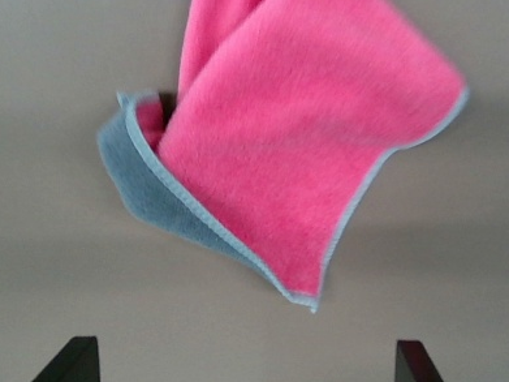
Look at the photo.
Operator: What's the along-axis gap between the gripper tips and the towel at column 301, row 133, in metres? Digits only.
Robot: 0.120
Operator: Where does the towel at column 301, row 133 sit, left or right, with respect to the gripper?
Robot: right
